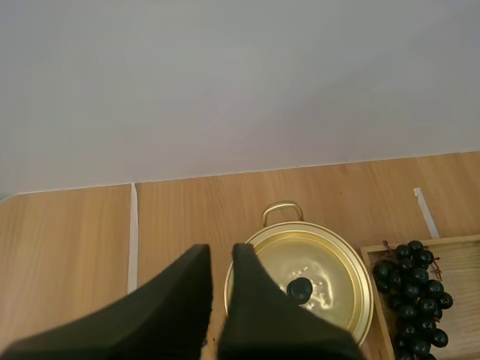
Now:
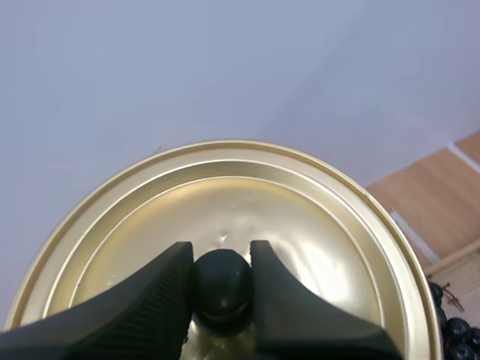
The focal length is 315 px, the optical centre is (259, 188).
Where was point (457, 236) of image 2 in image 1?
[463, 226]
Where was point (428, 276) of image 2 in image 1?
[426, 246]
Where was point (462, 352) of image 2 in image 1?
[429, 304]
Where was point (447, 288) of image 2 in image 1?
[435, 261]
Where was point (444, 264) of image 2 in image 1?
[441, 242]
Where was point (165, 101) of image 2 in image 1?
[288, 22]
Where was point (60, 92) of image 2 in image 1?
out of view
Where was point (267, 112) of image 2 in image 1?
[359, 61]
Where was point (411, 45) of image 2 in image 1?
out of view
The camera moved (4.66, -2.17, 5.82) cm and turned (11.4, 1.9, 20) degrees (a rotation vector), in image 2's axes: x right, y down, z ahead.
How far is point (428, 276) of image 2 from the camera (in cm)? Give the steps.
In image 1: (426, 246)
Lens distortion: small
Without the rotation = (426, 246) rotated by (-11.4, -1.9, -20) degrees = (440, 249)
Parallax in y = 249 − 276 = -27 px
Pixels from centre = 249 − 188 = 61 px
Depth = (focal length × move down − pixels from centre × move ahead) ÷ parallax = (315 × (-2.17) − 61 × 5.82) ÷ (-27) = (-683.55 − 355.02) ÷ (-27) = -1038.57 ÷ (-27) = 38.5 cm
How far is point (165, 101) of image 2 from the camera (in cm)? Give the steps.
In image 1: (288, 22)
Lens distortion: small
Without the rotation = (288, 22) rotated by (-11.4, -1.9, -20) degrees = (232, 96)
Parallax in x = 232 − 165 = 67 px
Pixels from centre = 232 − 259 = -27 px
Depth = (focal length × move right − pixels from centre × move ahead) ÷ parallax = (315 × 4.66 − (-27) × 5.82) ÷ 67 = (1467.9 − (-157.14)) ÷ 67 = 1625.04 ÷ 67 = 24.3 cm
